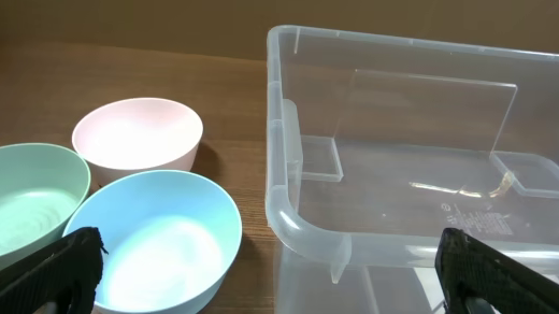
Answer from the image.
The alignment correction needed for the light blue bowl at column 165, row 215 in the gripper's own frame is 9 centimetres to the left and 13 centimetres down.
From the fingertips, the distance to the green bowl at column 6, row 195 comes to 31 centimetres.
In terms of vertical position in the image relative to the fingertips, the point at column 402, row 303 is further down.
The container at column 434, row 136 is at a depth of 43 centimetres.
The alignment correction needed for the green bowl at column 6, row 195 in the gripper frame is 23 centimetres to the left and 12 centimetres down.
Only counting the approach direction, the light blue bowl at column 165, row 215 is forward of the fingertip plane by 16 centimetres.
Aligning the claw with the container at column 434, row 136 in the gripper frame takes 20 centimetres to the right and 13 centimetres down.
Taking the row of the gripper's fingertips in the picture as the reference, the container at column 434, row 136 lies above it.
